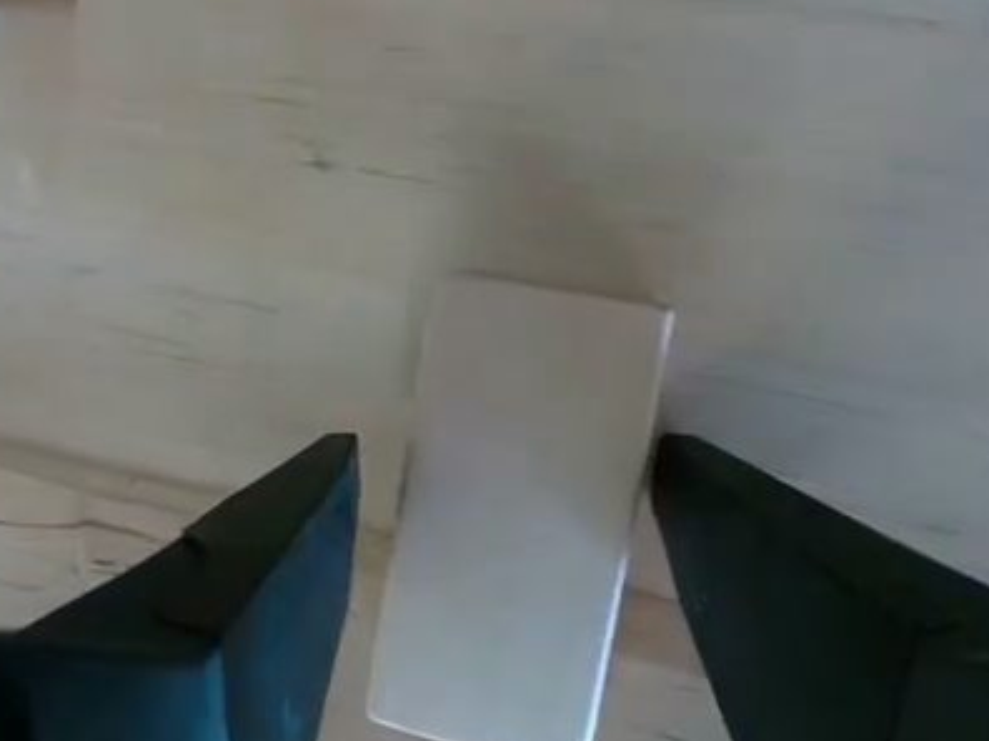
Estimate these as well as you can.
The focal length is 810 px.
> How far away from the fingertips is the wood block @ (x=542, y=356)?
Around 0.9 in.
